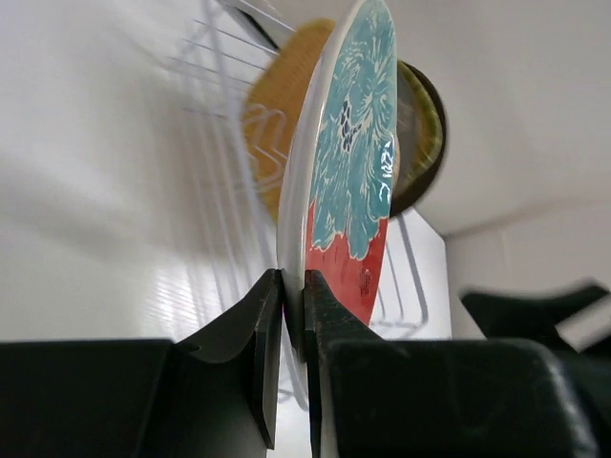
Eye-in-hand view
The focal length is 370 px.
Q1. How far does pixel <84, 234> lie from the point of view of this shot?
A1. 31.6 centimeters

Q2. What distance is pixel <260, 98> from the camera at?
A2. 43.3 centimeters

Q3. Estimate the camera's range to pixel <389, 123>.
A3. 22.8 centimeters

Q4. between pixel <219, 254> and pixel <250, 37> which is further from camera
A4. pixel <250, 37>

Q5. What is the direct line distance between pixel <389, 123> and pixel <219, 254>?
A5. 26.6 centimeters

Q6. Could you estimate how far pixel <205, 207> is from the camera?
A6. 42.8 centimeters

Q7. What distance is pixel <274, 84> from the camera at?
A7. 41.7 centimeters

